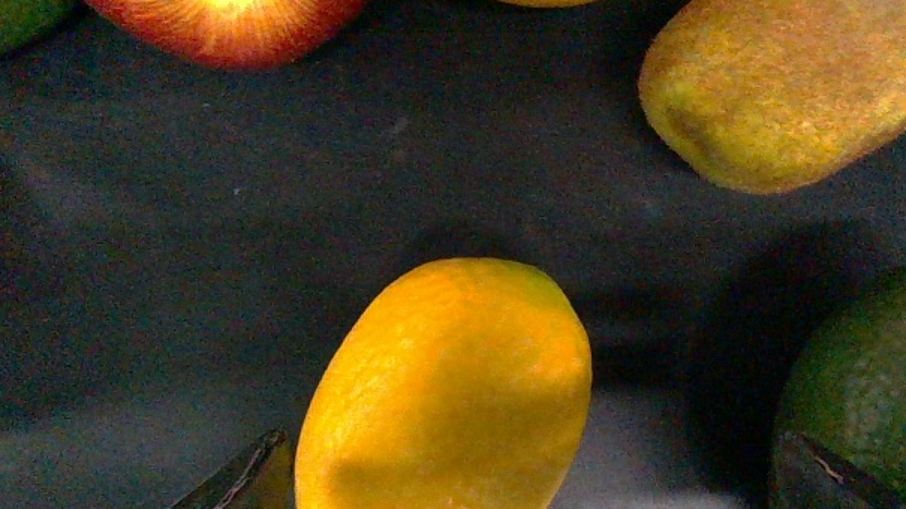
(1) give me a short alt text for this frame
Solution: Assorted fruit on a dark surface
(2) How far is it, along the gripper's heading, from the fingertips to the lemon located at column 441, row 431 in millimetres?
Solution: 8
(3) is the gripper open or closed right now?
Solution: It's open, with its two tips well apart.
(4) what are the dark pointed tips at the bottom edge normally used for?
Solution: gripping and picking things up
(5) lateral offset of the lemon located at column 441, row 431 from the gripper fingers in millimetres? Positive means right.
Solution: -15
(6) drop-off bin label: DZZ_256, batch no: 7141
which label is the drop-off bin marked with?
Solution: DZZ_256
